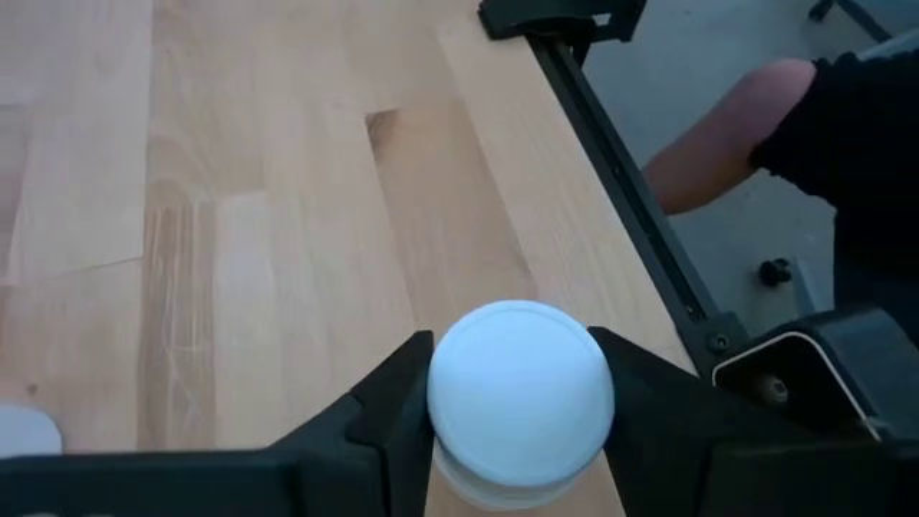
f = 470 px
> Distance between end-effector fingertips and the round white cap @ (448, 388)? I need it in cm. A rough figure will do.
Around 3 centimetres.
